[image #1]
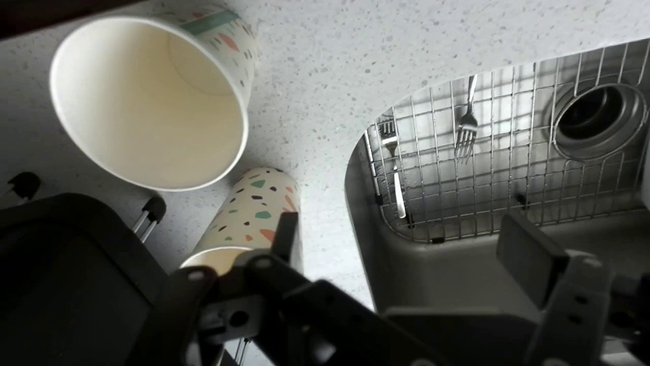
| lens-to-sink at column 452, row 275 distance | 61.4 cm |
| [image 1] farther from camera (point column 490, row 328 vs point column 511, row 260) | Point column 511, row 260 |
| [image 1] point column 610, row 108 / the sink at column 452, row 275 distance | 34.5 cm |
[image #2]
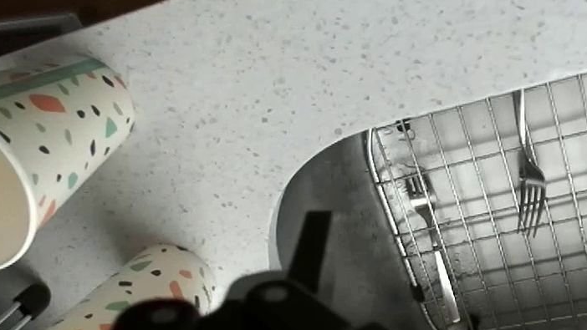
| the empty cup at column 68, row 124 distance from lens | 31.4 cm |
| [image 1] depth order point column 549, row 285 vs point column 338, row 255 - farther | Point column 338, row 255 |
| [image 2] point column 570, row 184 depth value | 55.0 cm |
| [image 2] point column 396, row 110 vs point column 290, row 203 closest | Point column 396, row 110 |
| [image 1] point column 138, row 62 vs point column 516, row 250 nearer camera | Point column 516, row 250 |
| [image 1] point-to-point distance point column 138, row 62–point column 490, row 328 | 20.7 cm |
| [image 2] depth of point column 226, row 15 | 33.7 cm |
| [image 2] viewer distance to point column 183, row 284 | 38.4 cm |
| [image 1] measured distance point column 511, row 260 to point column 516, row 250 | 0.6 cm |
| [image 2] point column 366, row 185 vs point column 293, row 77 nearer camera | Point column 293, row 77 |
